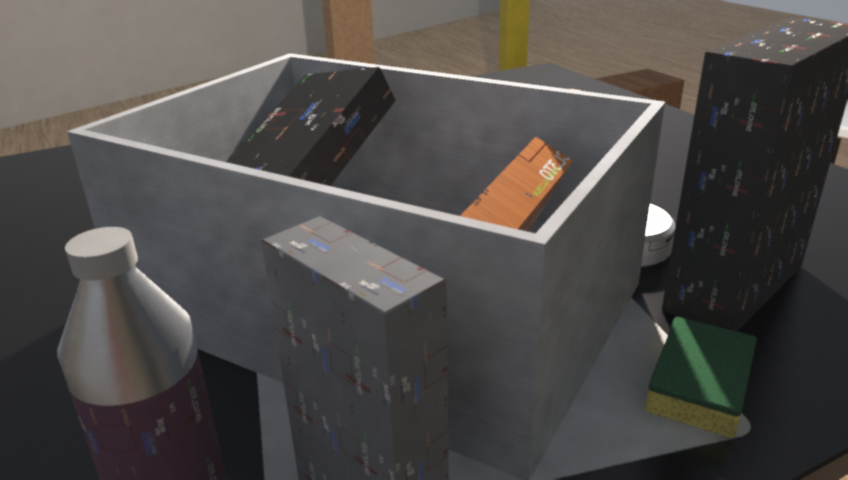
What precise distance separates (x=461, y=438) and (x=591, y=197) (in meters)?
0.17

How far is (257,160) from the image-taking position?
1.831 feet

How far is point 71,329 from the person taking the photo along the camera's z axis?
33.9 centimetres

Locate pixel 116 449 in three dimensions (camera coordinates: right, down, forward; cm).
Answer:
(-15.8, 10.8, 35.6)

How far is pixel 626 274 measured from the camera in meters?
0.57

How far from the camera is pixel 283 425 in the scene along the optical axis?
1.578 feet

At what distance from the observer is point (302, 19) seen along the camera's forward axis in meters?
4.18

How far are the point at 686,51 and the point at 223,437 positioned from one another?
424.9 centimetres

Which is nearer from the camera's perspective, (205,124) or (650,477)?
(650,477)

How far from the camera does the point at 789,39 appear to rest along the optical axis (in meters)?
0.51

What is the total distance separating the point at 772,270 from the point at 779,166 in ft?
0.39

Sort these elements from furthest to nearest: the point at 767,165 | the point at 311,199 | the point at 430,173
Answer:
the point at 430,173
the point at 767,165
the point at 311,199

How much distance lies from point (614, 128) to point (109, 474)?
43.8cm

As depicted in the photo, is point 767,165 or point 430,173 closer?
point 767,165

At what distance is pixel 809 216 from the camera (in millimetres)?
608

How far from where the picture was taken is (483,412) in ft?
1.40

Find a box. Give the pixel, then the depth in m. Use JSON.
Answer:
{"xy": [755, 168], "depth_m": 0.491}

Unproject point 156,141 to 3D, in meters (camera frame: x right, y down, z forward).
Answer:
(-0.226, -0.083, 0.584)
